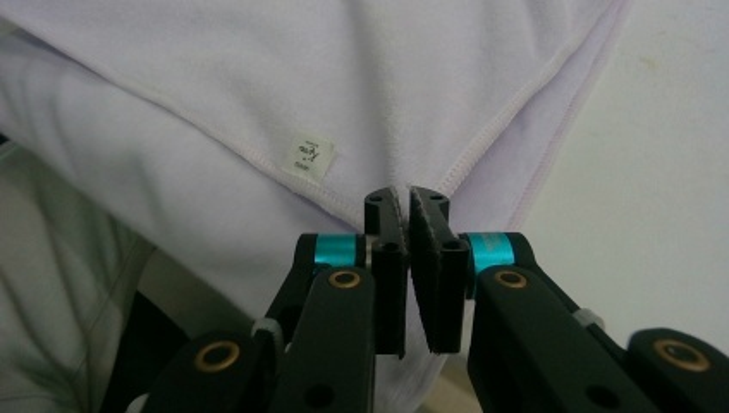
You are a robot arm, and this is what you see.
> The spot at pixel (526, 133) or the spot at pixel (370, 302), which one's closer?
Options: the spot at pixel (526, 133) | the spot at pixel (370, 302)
the spot at pixel (370, 302)
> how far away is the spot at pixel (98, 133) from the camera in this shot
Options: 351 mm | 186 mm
186 mm
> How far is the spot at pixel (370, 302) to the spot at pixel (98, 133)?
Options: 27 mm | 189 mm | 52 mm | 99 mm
189 mm
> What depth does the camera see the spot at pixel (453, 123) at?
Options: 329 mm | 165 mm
165 mm
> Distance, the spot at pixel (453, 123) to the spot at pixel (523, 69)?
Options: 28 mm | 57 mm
57 mm
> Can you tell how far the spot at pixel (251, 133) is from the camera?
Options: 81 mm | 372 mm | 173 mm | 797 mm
173 mm
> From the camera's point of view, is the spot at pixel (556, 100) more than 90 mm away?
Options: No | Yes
Yes
